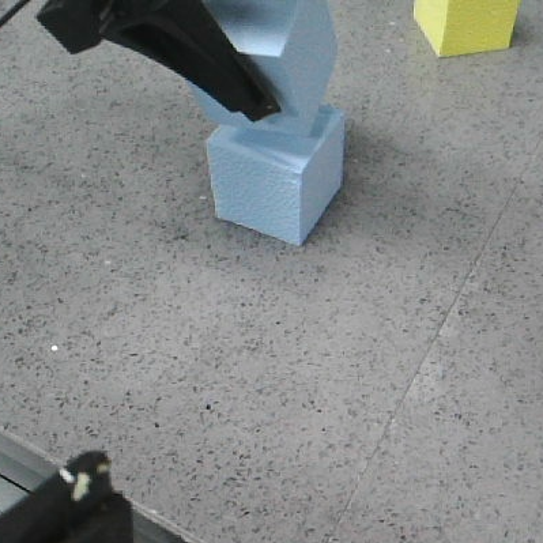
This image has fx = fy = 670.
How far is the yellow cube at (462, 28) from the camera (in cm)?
52.3
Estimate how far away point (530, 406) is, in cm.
34.4
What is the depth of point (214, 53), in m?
0.30
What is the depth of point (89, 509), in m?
0.10
